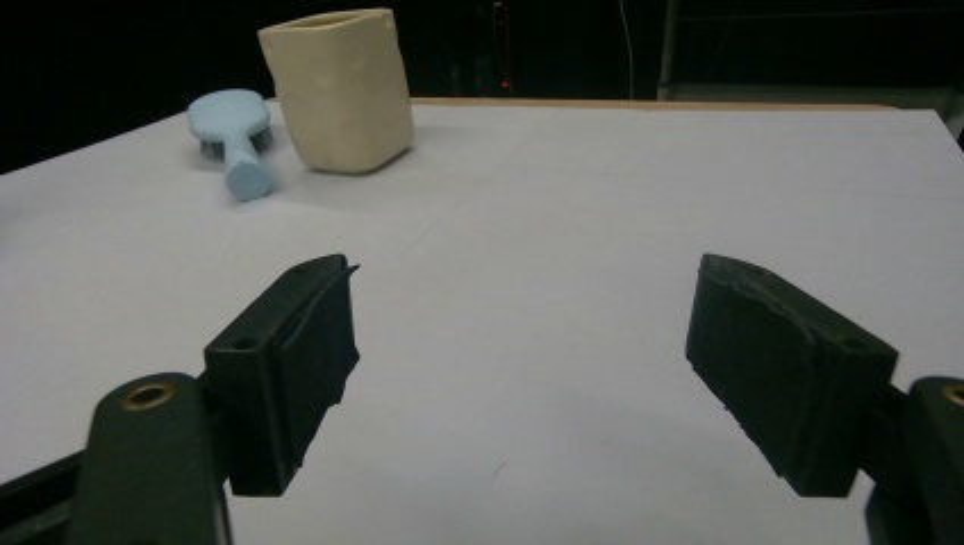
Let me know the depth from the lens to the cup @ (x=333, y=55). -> 0.333 m
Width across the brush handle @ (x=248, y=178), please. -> 0.026 m
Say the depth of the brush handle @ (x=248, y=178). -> 0.362 m
